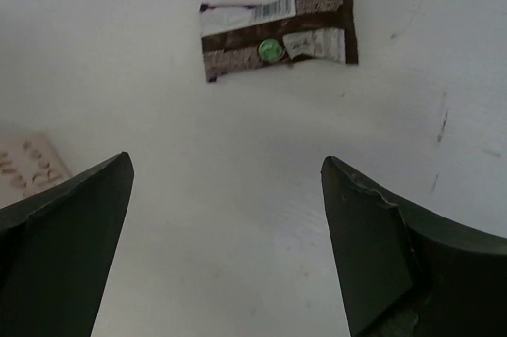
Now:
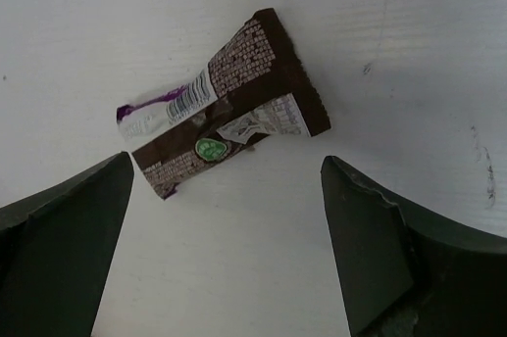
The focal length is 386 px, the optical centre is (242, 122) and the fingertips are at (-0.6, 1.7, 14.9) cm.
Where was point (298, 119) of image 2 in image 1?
[342, 48]
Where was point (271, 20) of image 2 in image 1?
out of view
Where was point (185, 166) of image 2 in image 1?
[243, 58]
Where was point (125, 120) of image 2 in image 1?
[207, 11]
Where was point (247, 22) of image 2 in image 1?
out of view
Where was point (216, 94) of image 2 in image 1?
[296, 11]
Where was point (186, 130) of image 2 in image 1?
[258, 32]
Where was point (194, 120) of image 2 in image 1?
[270, 25]
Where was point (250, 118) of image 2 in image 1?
[307, 38]
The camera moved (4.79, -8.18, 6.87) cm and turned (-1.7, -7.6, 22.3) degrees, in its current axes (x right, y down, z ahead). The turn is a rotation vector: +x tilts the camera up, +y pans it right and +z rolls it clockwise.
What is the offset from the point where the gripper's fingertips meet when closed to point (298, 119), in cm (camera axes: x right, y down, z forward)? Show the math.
Match in image 1: (342, 48)
Lens distortion: small
Corrected for the turn = (342, 48) rotated by (1.7, 7.6, -22.3) degrees = (358, -11)
Shift in y = -11 - 119 = -130 px
Pixels from centre = -11 - 122 = -133 px
Depth = (focal length * move down - pixels from centre * move ahead) / shift = (386 * (-8.18) - (-133) * 6.87) / (-130) = (-3157.48 - (-913.71)) / (-130) = -2243.77 / (-130) = 17.3 cm
Right of the camera = (x - centre x) * depth / focal length = (298 - 242) * 17.3 / 386 = 2.5 cm
Down from the camera = (y - centre y) * depth / focal length = (119 - 122) * 17.3 / 386 = -0.1 cm
From the fingertips = (right, down, depth) - fingertips = (2.5, -0.1, 17.3) - (-0.6, 1.7, 14.9) = (3.1, -1.8, 2.4) cm
Between the fingers? no
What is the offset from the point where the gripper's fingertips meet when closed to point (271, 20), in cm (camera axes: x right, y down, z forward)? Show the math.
Match in image 1: out of view, so can't triangulate
Depth by eye ≈ 17.9 cm
Right of the camera = (x - centre x) * depth / focal length = (271 - 242) * 17.9 / 386 = 1.3 cm
Down from the camera = (y - centre y) * depth / focal length = (20 - 122) * 17.9 / 386 = -4.7 cm
From the fingertips = (right, down, depth) - fingertips = (1.3, -4.7, 17.9) - (-0.6, 1.7, 14.9) = (1.9, -6.4, 3.0) cm
Between the fingers? no
